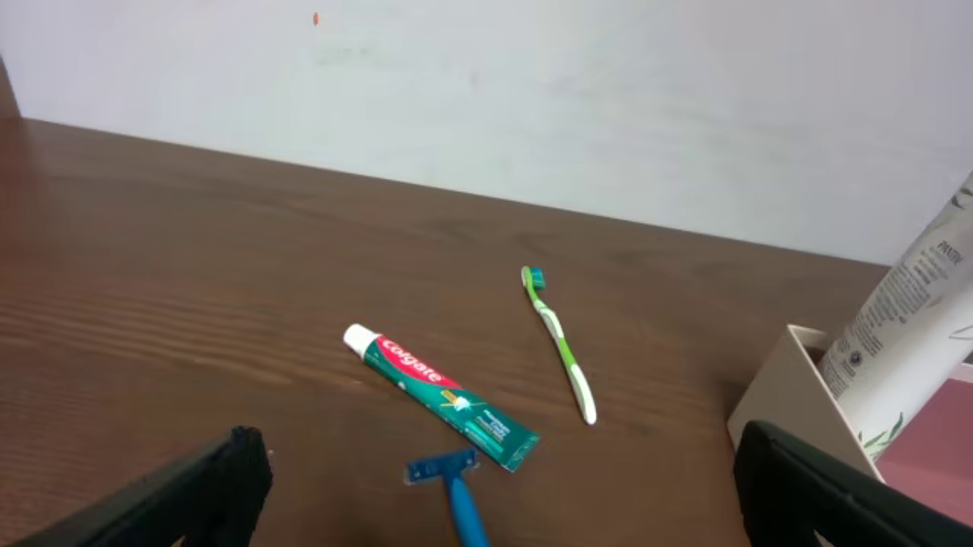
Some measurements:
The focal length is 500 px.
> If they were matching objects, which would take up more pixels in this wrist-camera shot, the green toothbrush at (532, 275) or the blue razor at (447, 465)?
The blue razor.
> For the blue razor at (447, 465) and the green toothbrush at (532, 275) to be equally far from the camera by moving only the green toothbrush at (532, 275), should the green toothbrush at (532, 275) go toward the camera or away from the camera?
Toward the camera.
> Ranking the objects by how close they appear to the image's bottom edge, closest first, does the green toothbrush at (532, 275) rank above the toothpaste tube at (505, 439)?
No.
